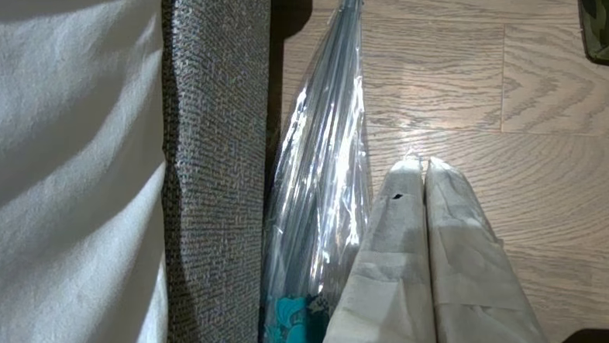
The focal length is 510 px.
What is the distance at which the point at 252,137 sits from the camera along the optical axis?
0.445 meters

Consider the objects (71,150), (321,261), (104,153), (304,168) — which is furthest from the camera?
(304,168)

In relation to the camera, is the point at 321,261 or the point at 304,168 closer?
the point at 321,261

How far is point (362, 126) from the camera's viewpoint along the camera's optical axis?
1.934ft

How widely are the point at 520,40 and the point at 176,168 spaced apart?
18.09 inches

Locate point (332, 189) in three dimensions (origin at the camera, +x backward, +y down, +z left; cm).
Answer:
(-56.2, 2.1, -3.2)

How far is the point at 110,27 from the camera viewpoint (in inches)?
9.25

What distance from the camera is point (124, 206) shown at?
249 mm

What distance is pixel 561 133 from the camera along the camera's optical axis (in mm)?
565

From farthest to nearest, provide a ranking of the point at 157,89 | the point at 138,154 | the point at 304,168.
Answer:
the point at 304,168 > the point at 157,89 > the point at 138,154

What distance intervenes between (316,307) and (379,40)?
12.76 inches

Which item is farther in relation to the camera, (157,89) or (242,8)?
(242,8)

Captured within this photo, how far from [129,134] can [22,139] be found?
2.73 inches

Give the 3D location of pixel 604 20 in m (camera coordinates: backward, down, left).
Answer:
(-0.511, -0.164, -0.324)

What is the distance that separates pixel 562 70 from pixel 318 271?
0.372 m

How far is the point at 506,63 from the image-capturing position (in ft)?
1.912

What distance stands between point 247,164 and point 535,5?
40.7cm

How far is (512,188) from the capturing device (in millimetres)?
570

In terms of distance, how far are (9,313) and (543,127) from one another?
1.821ft

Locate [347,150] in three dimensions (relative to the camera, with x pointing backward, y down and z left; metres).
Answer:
(-0.577, -0.023, -0.051)

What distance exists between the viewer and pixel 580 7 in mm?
564

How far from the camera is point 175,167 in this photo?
12.01 inches

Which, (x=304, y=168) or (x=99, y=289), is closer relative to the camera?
(x=99, y=289)
